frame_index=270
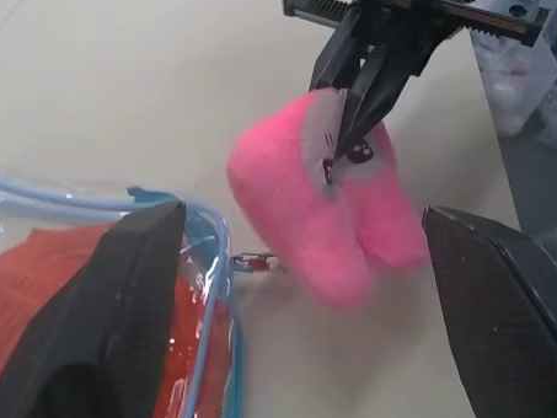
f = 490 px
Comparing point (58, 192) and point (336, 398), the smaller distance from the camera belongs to point (336, 398).
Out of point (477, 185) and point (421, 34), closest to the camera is point (421, 34).
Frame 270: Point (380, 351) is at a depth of 21.0 centimetres.
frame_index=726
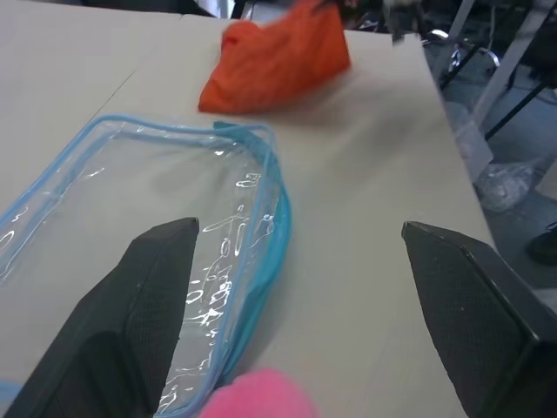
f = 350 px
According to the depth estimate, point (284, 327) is 20.0 centimetres from the camera.
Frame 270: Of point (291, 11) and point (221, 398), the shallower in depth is point (221, 398).
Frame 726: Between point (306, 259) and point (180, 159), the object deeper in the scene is point (180, 159).
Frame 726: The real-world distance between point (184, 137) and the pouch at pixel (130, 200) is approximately 9.2 centimetres.
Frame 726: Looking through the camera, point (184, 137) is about 33.9 centimetres away.
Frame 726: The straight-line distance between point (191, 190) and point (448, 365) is 24.5 centimetres.
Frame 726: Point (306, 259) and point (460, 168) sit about 18.3 centimetres from each other.
